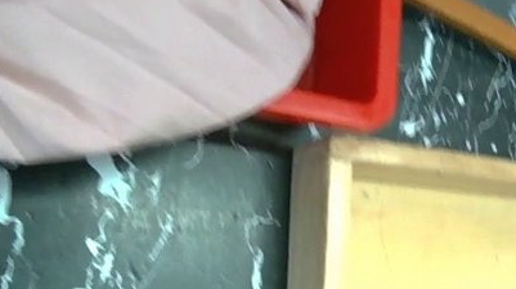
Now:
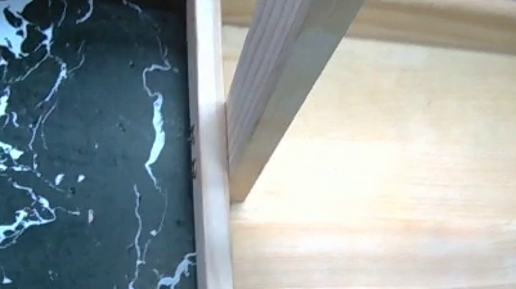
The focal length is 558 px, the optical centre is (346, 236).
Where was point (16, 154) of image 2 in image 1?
out of view
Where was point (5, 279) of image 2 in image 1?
out of view
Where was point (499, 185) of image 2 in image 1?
out of view
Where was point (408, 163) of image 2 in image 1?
out of view
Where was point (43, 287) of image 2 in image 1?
out of view
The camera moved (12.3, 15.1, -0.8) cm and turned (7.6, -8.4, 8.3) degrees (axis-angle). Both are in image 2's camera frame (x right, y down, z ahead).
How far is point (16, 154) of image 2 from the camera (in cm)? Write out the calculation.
Match in image 1: out of view, so can't triangulate
Estimated depth ≈ 32.3 cm
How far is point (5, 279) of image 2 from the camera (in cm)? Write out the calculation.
Match in image 1: out of view, so can't triangulate
Estimated depth ≈ 30.7 cm
